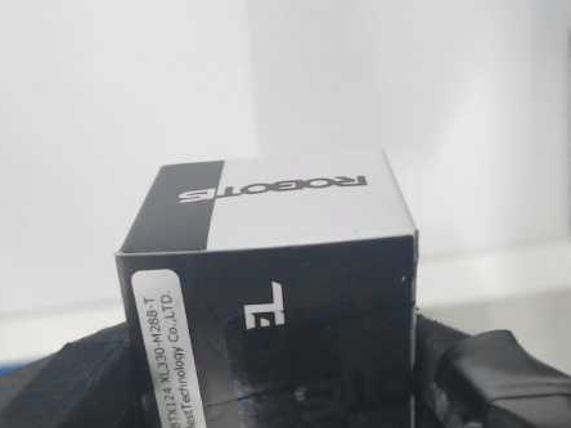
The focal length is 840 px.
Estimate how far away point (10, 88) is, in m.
0.240
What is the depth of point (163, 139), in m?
0.242
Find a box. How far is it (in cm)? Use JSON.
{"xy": [266, 269], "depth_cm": 12.9}
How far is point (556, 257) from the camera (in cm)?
25.3
